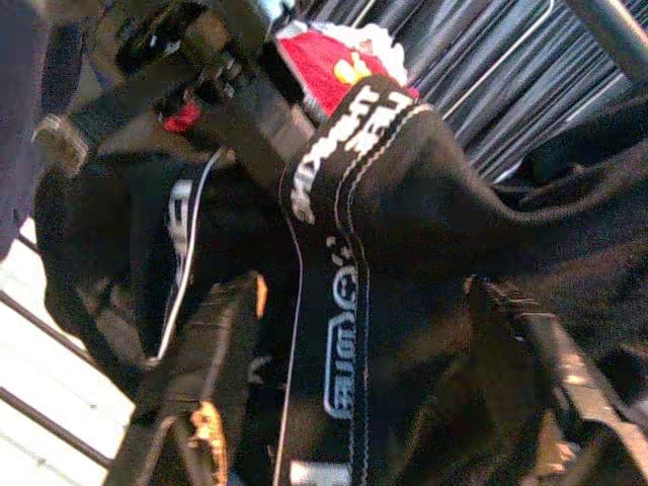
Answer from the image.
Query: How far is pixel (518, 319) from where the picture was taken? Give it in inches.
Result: That's 3.2 in.
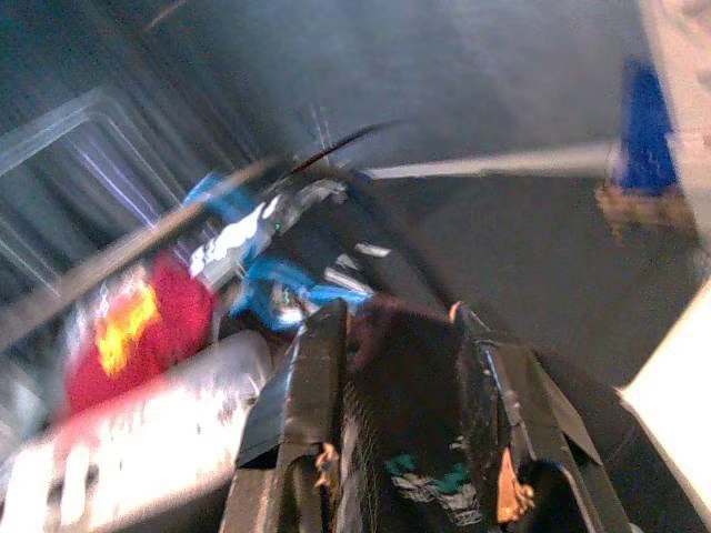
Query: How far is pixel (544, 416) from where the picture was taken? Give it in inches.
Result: That's 2.7 in.
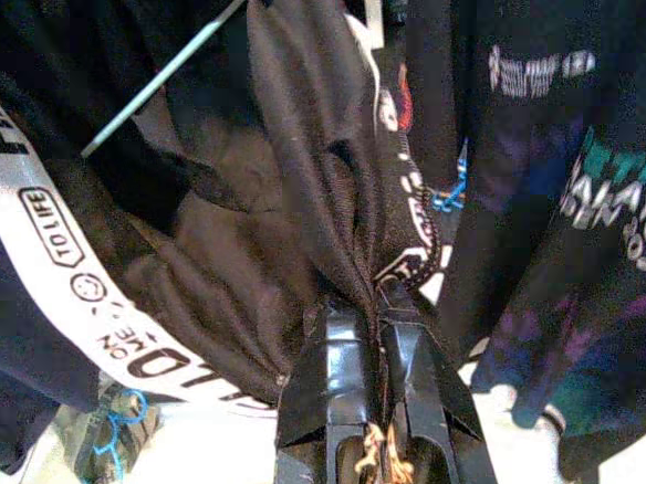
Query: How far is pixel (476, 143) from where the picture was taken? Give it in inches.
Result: That's 18.6 in.
